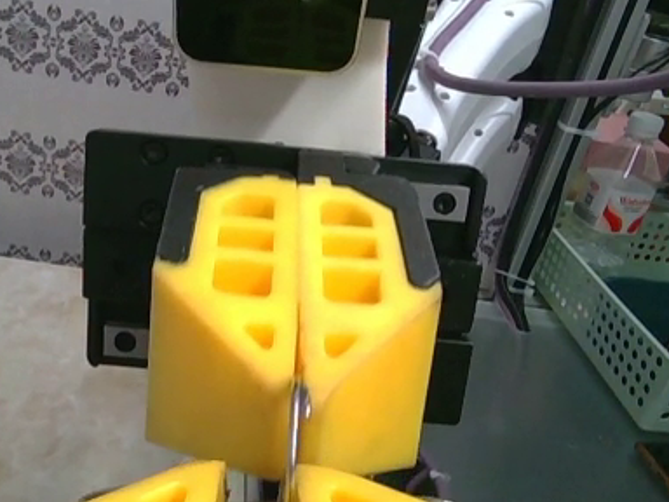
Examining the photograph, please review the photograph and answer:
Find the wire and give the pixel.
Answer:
[288, 471]

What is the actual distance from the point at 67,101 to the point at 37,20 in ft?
0.27

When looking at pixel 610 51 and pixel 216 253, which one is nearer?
pixel 216 253

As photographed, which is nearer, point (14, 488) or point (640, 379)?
point (14, 488)

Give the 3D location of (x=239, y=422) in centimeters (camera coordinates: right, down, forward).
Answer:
(-1.4, 2.6, 10.2)

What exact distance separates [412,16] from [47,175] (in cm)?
61.8

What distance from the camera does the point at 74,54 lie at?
63.7cm

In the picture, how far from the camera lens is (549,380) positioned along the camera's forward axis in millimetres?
687

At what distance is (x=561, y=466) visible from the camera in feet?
1.91

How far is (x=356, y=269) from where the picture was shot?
0.401ft

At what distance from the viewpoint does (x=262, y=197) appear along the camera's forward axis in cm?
13.8

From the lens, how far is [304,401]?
0.316ft

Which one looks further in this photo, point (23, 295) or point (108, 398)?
point (23, 295)

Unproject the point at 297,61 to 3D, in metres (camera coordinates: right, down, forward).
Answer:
(-0.009, -0.043, 0.156)

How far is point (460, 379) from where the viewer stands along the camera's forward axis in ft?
0.60

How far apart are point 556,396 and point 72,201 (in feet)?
1.72

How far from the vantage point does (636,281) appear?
2.501 feet

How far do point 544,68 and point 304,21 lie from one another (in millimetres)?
355
